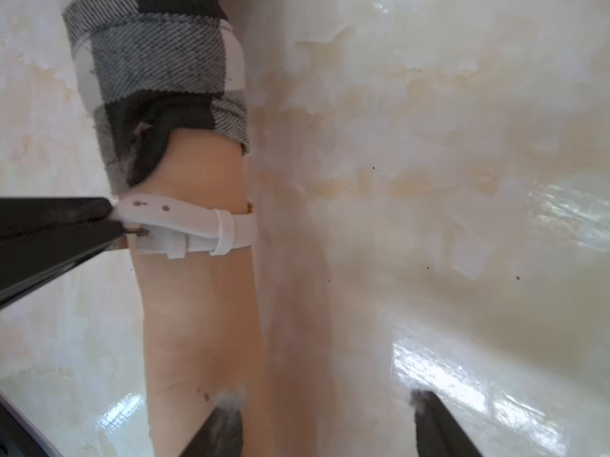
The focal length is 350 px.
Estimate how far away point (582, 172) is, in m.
0.116
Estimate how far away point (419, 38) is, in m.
0.135
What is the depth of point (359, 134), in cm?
14.7
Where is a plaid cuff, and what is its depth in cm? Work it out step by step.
Position in the image: (157, 53)
Edge pixels: (73, 56), (220, 9)
Span in pixels = sqrt((220 - 73)^2 + (56 - 9)^2) = 154 px
Physical span ≈ 5.3 cm
Distance from the camera = focal length * physical span / span in pixels = 350 * 5.3 / 154 = 12.0 cm
